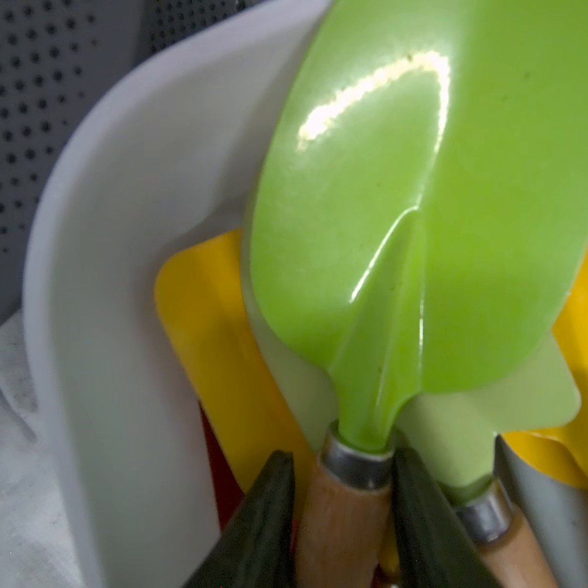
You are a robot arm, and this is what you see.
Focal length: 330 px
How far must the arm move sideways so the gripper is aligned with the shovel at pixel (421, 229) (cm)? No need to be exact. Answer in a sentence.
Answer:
Centering the tool tip on the shovel at pixel (421, 229) calls for a sideways translation of 2 cm to the right.
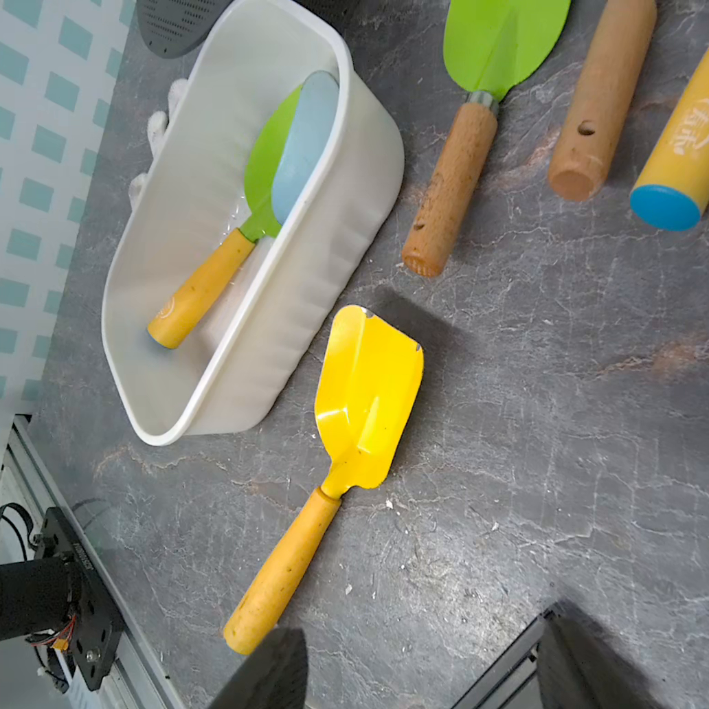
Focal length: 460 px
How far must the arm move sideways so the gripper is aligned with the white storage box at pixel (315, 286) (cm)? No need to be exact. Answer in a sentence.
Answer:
Centering the tool tip on the white storage box at pixel (315, 286) calls for a sideways translation of 6 cm to the left.
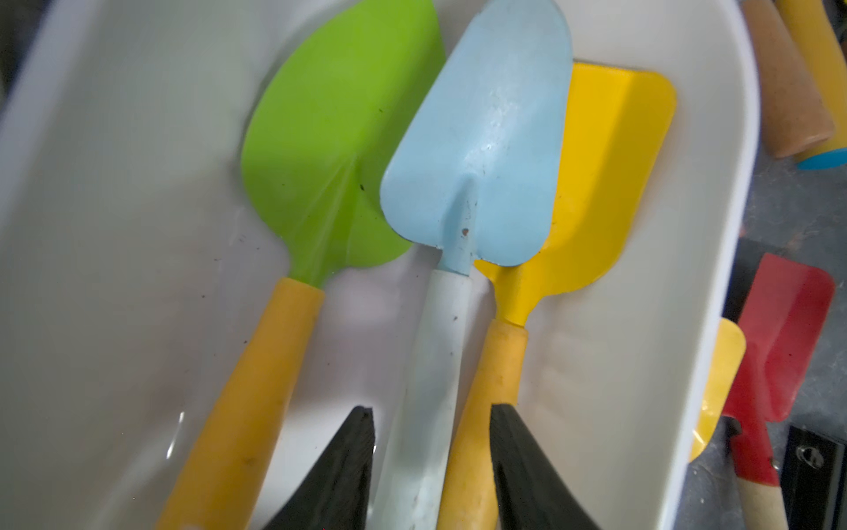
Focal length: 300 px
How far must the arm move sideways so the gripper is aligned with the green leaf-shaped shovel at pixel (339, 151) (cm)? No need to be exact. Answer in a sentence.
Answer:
Centering the tool tip on the green leaf-shaped shovel at pixel (339, 151) calls for a sideways translation of 3 cm to the left.
